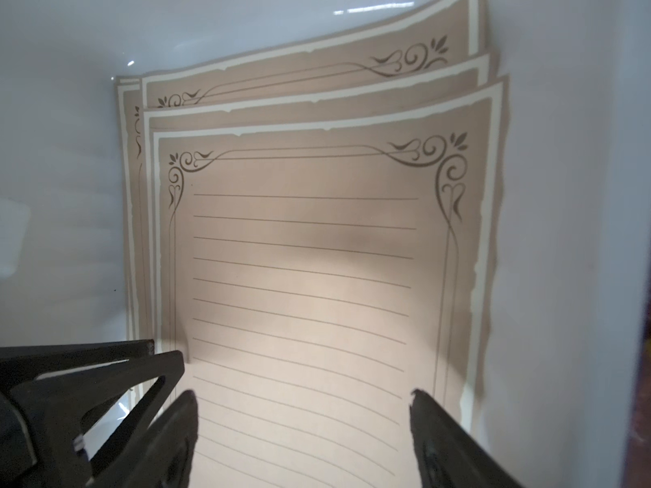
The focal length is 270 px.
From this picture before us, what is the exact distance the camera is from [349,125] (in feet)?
0.428

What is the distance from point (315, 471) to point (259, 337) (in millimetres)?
74

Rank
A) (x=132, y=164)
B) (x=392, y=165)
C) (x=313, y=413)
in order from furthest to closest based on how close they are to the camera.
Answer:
(x=132, y=164)
(x=313, y=413)
(x=392, y=165)

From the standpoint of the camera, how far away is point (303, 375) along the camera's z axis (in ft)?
0.484

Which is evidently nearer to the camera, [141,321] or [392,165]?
[392,165]

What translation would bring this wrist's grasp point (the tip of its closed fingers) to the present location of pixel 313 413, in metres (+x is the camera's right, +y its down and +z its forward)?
(0.001, 0.034, 0.053)

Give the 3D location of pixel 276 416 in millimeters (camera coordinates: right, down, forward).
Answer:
(-29, 92, 154)

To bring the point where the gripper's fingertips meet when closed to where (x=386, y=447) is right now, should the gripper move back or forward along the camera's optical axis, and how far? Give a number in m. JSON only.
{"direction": "forward", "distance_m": 0.042}

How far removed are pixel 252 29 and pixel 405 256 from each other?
0.131 metres

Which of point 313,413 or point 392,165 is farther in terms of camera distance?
point 313,413

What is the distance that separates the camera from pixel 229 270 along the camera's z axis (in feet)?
0.511

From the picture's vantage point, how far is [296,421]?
0.151m

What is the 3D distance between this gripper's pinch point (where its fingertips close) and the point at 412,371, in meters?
0.060

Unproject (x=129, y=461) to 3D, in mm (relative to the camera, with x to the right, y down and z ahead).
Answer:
(-47, 48, 61)

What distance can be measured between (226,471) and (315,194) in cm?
17.0

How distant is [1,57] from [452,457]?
24.6 centimetres

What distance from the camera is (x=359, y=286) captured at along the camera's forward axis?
136 mm

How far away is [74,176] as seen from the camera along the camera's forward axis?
0.529 ft

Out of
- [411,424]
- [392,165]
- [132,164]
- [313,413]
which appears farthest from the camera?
[132,164]

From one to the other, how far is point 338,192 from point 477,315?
0.260 ft

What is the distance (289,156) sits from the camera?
0.460ft

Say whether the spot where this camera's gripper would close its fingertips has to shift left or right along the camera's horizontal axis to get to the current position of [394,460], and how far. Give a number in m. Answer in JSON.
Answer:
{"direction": "right", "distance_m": 0.041}

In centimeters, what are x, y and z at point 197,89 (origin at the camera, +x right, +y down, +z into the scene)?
(-7.4, -8.2, 15.2)

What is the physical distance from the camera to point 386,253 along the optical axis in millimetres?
131

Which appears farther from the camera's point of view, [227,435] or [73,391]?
[227,435]

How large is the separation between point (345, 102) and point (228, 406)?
172 mm

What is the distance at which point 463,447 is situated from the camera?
2.79 inches
